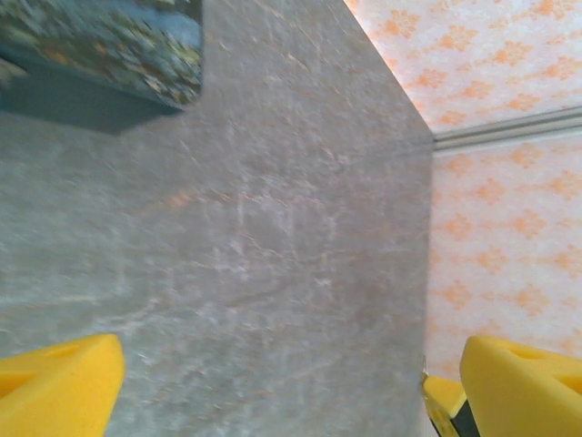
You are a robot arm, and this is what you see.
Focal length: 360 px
1. Tell me how far into the scene the spot at (551, 318) sits, measured from the camera.
About 61.3 centimeters
2. the depth at the spot at (123, 321)?
About 22.3 centimeters
3. Quick one: how much further out is the spot at (151, 61) than the spot at (560, 414)?
About 10.3 centimeters
4. Less than 110 centimeters between the lens and the spot at (382, 193)? Yes or no?
Yes
5. Depth to the spot at (402, 61), please.
About 60.8 centimeters
